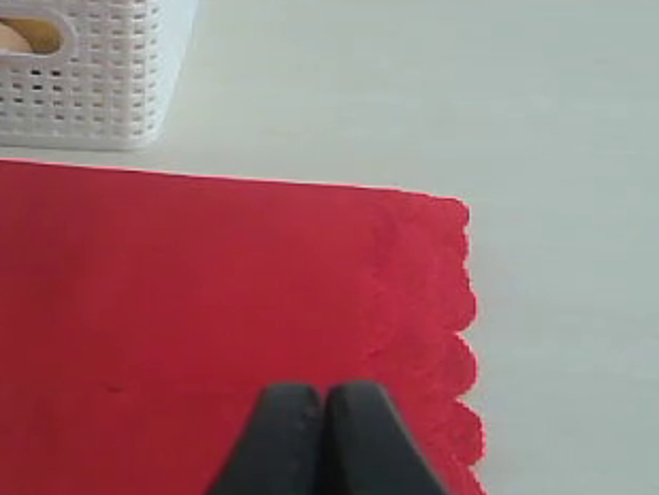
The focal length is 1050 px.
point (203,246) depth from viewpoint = 0.418 m
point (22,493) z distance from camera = 0.321 m
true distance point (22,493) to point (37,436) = 0.022 m
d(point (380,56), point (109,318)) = 0.256 m
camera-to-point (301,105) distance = 0.527 m
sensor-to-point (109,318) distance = 0.382 m
